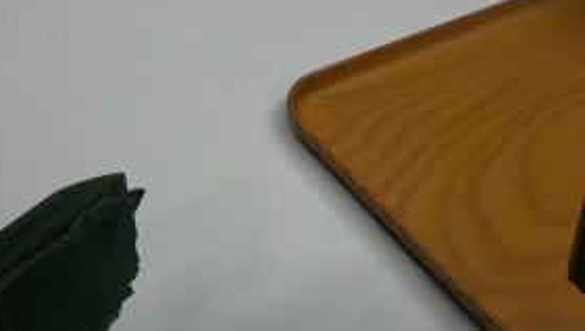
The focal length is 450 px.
how far the spot at pixel (209, 238) from the spot at pixel (142, 9)
(A) 21.3 cm
(B) 95.4 cm
(C) 45.1 cm
A
Depth of the spot at pixel (163, 103) from the viewer?
(A) 51.9 cm
(B) 26.5 cm
B
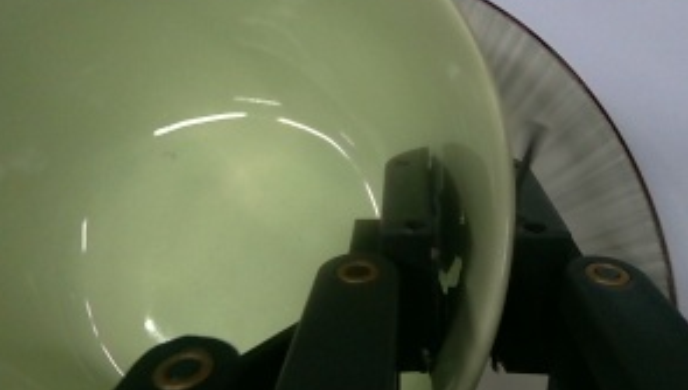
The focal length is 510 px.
how far the spot at pixel (157, 195) from the spot at pixel (362, 281)
(A) 11.7 cm
(B) 22.9 cm
A
Depth of the spot at pixel (71, 124) from the viewer?
(A) 123.4 cm
(B) 31.0 cm
(C) 61.8 cm
(D) 15.5 cm
D
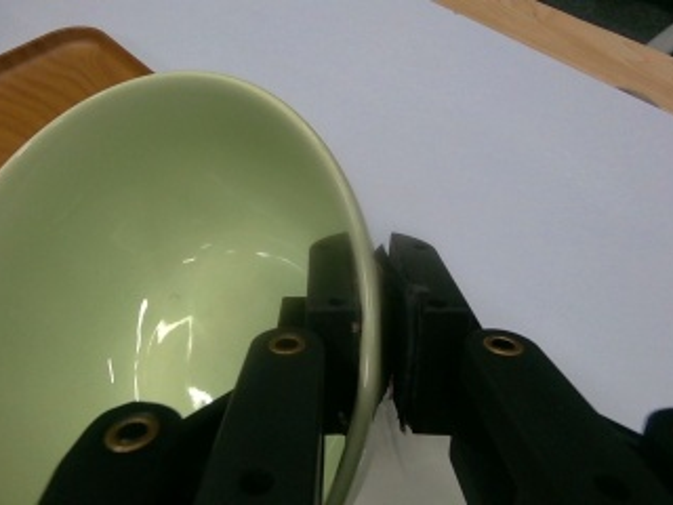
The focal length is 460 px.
how far the spot at pixel (167, 415) from the spot at pixel (596, 247)
(A) 25.9 cm
(B) 16.8 cm
(C) 10.9 cm
(D) 39.8 cm
A
Depth of the spot at pixel (167, 415) from the viewer?
(A) 6.0 cm
(B) 22.5 cm
(C) 11.6 cm
A
